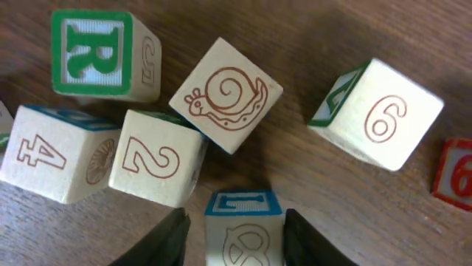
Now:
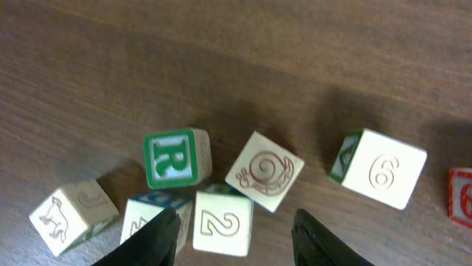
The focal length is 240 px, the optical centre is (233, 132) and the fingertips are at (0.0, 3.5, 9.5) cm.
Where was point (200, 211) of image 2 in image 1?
[126, 138]
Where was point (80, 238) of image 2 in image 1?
out of view
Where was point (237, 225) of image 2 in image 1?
[175, 164]
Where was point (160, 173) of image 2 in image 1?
[74, 73]
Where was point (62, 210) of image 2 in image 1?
out of view
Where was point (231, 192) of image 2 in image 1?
[177, 122]
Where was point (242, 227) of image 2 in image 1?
[181, 168]
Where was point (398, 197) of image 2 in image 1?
[393, 156]
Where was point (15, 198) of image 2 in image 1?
out of view
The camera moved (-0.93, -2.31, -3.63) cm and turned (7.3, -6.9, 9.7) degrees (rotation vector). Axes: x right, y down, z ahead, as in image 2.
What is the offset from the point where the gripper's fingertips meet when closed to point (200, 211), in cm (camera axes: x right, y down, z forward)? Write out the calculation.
Match in image 1: (126, 138)
Lens distortion: small
With the camera's turn undone = (126, 138) rotated by (-7.3, 6.9, -9.7) degrees = (163, 183)
Disparity in x = 163 − 200 = -37 px
Pixels from centre = 163 − 233 = -70 px
Depth = (focal length × move right − pixels from centre × move ahead) ÷ disparity = (240 × (-0.93) − (-70) × (-3.63)) ÷ (-37) = (-223.2 − 254.1) ÷ (-37) = -477.3 ÷ (-37) = 12.9 cm
Right of the camera = (x − centre x) × depth ÷ focal length = (200 − 233) × 12.9 ÷ 240 = -1.8 cm
Down from the camera = (y − centre y) × depth ÷ focal length = (211 − 132) × 12.9 ÷ 240 = 4.2 cm
From the fingertips = (right, down, depth) − fingertips = (-1.8, 4.2, 12.9) − (0.0, 3.5, 9.5) = (-1.8, 0.7, 3.4) cm
Between the fingers? no
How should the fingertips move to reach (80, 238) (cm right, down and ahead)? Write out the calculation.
Match in image 1: out of view, so can't triangulate
Depth by eye ≈ 14.3 cm
Right of the camera = (x − centre x) × depth ÷ focal length = (80 − 233) × 14.3 ÷ 240 = -9.1 cm
Down from the camera = (y − centre y) × depth ÷ focal length = (238 − 132) × 14.3 ÷ 240 = 6.3 cm
From the fingertips = (right, down, depth) − fingertips = (-9.1, 6.3, 14.3) − (0.0, 3.5, 9.5) = (-9.1, 2.8, 4.8) cm
Between the fingers? no
